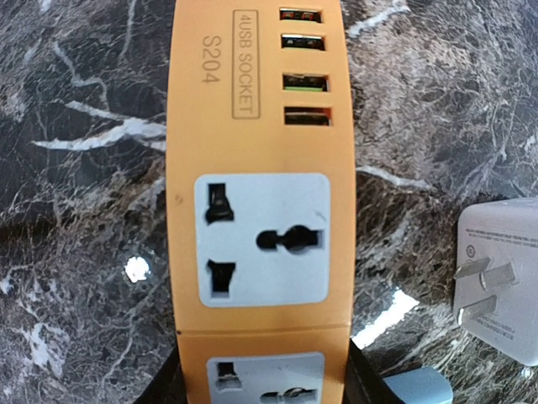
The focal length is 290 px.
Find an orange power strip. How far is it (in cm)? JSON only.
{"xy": [261, 155], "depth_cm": 7.1}
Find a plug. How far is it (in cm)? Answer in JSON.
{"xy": [496, 296], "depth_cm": 8.0}
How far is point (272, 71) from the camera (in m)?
0.071
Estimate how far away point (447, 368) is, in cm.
11.3
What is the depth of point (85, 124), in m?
0.096
